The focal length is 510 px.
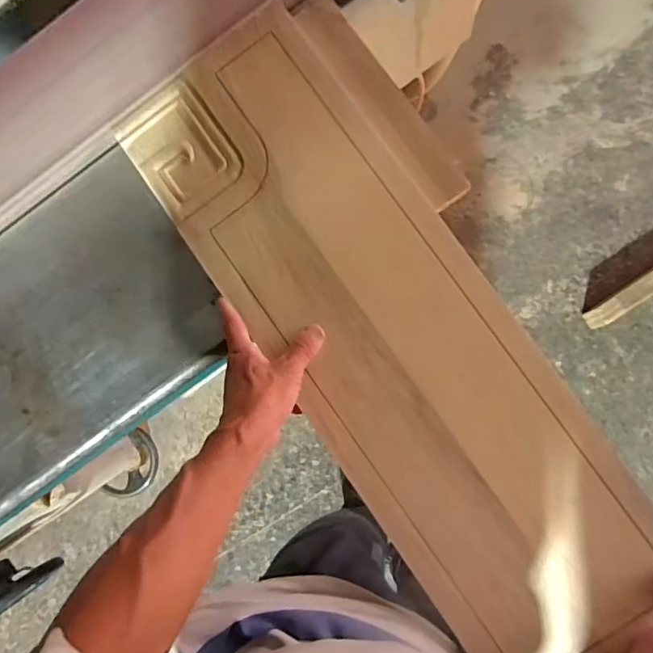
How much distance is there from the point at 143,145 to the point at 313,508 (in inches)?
39.66

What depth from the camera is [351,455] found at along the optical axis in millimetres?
478

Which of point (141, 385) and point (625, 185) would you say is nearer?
point (141, 385)

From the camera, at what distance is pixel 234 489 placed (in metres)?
0.396

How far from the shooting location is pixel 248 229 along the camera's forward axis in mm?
528

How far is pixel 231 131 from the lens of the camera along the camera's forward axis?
54.1 centimetres

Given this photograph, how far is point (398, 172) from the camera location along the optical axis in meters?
0.508

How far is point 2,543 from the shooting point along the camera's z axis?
73.4 cm

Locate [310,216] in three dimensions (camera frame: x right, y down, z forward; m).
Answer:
(-0.014, -0.106, 0.516)

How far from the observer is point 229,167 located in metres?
0.539

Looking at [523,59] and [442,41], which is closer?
[442,41]

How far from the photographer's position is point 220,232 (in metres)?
0.533

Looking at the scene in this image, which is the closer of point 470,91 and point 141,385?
point 141,385

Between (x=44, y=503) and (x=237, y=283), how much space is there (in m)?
0.467

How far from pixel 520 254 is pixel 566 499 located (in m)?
0.964

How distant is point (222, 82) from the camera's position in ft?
1.798

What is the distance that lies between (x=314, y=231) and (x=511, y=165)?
39.24 inches

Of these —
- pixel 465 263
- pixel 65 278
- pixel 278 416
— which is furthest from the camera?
pixel 65 278

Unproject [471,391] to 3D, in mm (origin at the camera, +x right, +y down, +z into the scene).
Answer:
(137, 62, 467)

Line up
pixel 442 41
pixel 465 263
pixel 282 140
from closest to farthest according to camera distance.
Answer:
pixel 465 263
pixel 282 140
pixel 442 41

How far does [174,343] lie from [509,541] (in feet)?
1.277

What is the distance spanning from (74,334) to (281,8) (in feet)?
1.312

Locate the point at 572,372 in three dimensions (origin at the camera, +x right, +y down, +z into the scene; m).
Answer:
(0.614, 0.115, 1.225)
